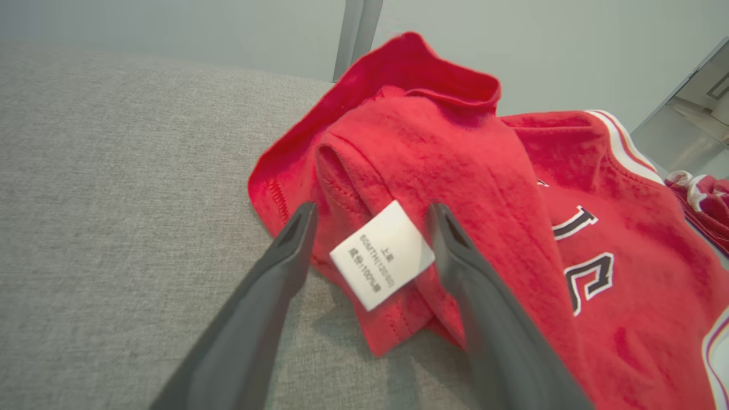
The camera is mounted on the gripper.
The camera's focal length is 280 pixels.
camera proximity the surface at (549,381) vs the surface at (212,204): The surface at (549,381).
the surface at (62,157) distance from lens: 0.140 m.
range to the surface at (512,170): 0.107 m.
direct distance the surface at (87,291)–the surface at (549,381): 0.153 m.
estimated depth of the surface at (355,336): 0.119 m.
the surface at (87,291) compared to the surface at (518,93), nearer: The surface at (87,291).
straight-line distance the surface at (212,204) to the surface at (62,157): 0.086 m.
